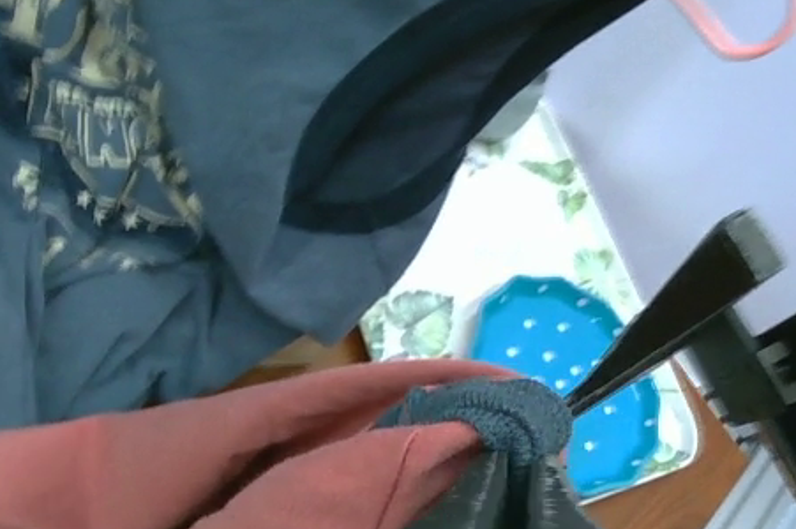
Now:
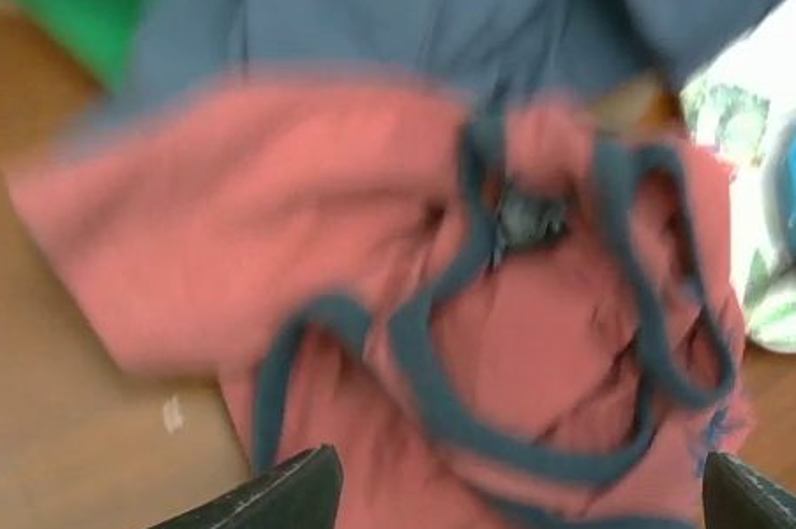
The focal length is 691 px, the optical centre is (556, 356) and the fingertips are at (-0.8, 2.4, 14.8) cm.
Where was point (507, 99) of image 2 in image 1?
[166, 383]
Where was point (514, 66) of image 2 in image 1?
[167, 354]
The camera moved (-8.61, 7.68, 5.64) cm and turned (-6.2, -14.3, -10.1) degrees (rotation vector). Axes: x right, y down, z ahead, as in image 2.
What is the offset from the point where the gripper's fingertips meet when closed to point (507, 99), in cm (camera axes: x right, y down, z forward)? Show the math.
Same point in image 1: (166, 383)
Lens distortion: small
With the camera's turn undone = (166, 383) rotated by (6.2, 14.3, 10.1) degrees = (374, 261)
Shift in y = 261 − 99 = 162 px
Pixels from centre = 261 − 356 = -95 px
Depth = (focal length × move down − pixels from centre × move ahead) / shift = (691 × 7.68 − (-95) × 5.64) / 162 = (5306.88 − (-535.8)) / 162 = 5842.68 / 162 = 36.1 cm
Right of the camera = (x − centre x) × depth / focal length = (507 − 556) × 36.1 / 691 = -2.6 cm
Down from the camera = (y − centre y) × depth / focal length = (99 − 356) × 36.1 / 691 = -13.4 cm
Offset = (right, down, depth) − fingertips = (-2.6, -13.4, 36.1) − (-0.8, 2.4, 14.8) = (-1.8, -15.8, 21.3) cm
Between the fingers? no
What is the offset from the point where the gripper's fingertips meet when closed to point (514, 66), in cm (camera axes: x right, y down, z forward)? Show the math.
Same point in image 1: (167, 354)
Lens distortion: small
With the camera's turn undone = (167, 354) rotated by (6.2, 14.3, 10.1) degrees = (378, 235)
Shift in y = 235 − 66 = 169 px
Pixels from centre = 235 − 356 = -121 px
Depth = (focal length × move down − pixels from centre × move ahead) / shift = (691 × 7.68 − (-121) × 5.64) / 169 = (5306.88 − (-682.44)) / 169 = 5989.32 / 169 = 35.4 cm
Right of the camera ≈ -2.2 cm
Down from the camera ≈ -15.0 cm
Offset = (right, down, depth) − fingertips = (-2.2, -15.0, 35.4) − (-0.8, 2.4, 14.8) = (-1.4, -17.4, 20.6) cm
Between the fingers? no
